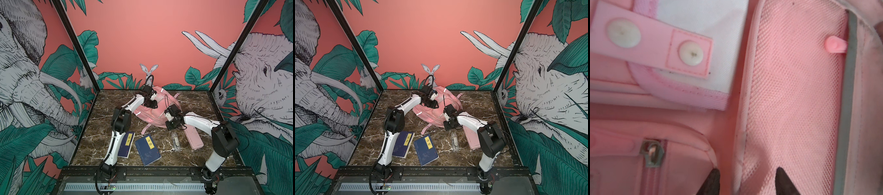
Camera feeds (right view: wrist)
Relative move from jaws to the grey reflective strip at (848,104)? Shift 9.7 centimetres to the right, 2.1 centimetres up and 5.2 centimetres forward.
Relative move from jaws to the metal zip slider at (653,153)? Shift 5.2 centimetres to the left, 2.4 centimetres up and 0.3 centimetres back.
